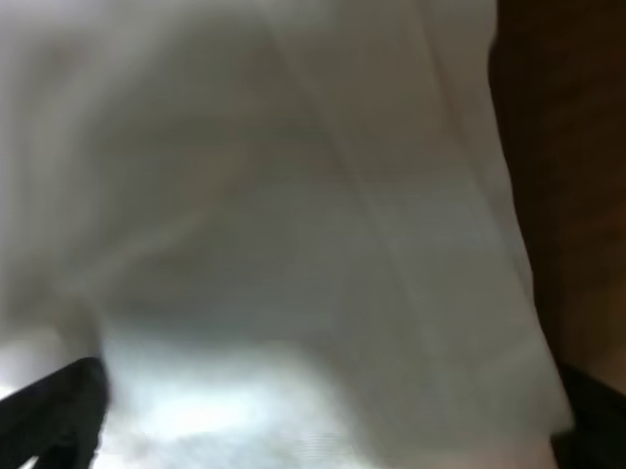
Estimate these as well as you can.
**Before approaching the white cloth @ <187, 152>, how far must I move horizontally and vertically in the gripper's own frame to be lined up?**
left 25 mm and up 49 mm

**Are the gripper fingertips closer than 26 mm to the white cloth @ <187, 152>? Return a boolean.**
false

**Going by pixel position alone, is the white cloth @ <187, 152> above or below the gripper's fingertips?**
above

